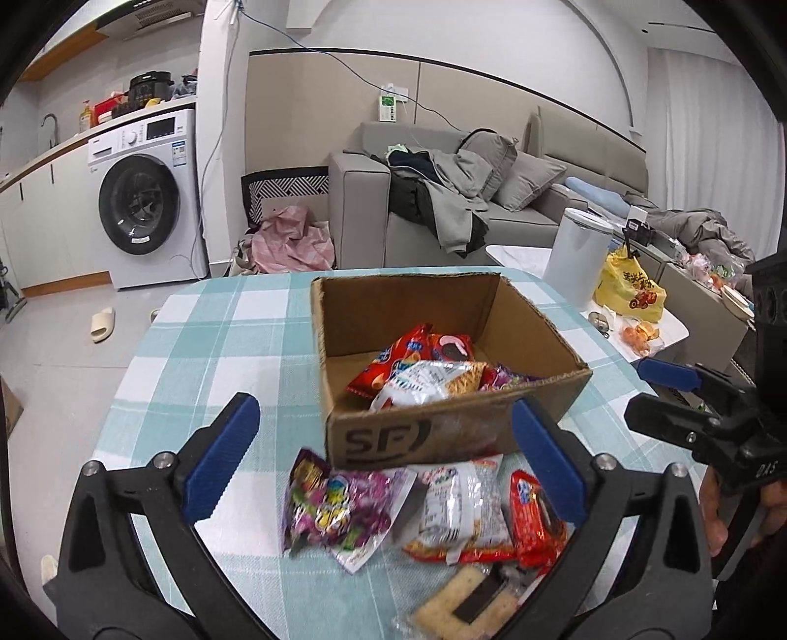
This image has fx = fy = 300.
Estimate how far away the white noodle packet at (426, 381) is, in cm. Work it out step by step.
Real size: about 7.3 cm
Endpoints: (381, 389), (482, 373)
Size in pixels = sqrt((482 - 381)^2 + (389 - 373)^2) = 102 px
Distance from the camera = focal length * real size / size in pixels = 300 * 7.3 / 102 = 21.5 cm
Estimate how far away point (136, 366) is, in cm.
27.8
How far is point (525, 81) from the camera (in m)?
1.64
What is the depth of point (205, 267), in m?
1.32
